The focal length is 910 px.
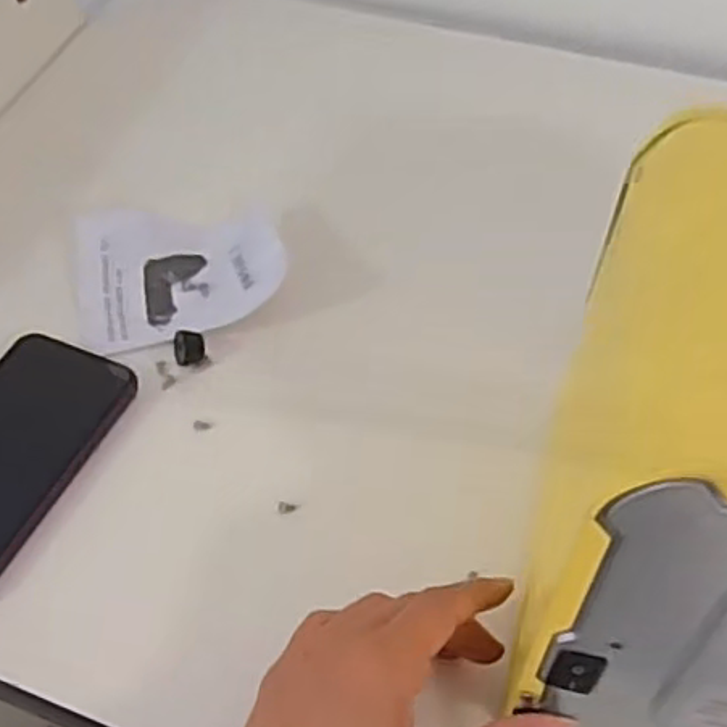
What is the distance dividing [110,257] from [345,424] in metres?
0.174

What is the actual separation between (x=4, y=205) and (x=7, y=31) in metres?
0.138

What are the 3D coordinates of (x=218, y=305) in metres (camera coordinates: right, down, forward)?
(-0.085, -0.033, 0.539)

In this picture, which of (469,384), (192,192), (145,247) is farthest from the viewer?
(192,192)

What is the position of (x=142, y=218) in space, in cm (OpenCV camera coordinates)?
(-13.1, -8.5, 55.4)

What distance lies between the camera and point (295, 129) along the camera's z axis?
26.81 inches

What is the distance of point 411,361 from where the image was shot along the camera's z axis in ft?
1.666

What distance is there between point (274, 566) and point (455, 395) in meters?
0.135

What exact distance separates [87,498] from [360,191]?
30.3cm

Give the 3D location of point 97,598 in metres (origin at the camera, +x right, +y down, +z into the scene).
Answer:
(-0.120, 0.104, 0.391)

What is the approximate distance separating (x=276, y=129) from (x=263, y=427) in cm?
27.2

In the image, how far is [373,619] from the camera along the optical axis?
1.123 ft

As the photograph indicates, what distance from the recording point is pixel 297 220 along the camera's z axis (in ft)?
1.941

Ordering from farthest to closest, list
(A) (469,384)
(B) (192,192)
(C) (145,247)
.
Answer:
(B) (192,192) > (C) (145,247) > (A) (469,384)

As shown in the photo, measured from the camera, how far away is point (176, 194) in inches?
24.48

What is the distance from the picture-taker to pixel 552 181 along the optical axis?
0.643 metres

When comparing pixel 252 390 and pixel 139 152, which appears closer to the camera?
pixel 252 390

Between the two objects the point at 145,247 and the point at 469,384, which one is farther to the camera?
the point at 145,247

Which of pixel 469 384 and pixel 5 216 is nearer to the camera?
pixel 469 384

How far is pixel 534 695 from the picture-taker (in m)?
0.336

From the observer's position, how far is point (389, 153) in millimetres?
686

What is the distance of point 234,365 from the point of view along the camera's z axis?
511 mm

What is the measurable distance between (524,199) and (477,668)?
317mm
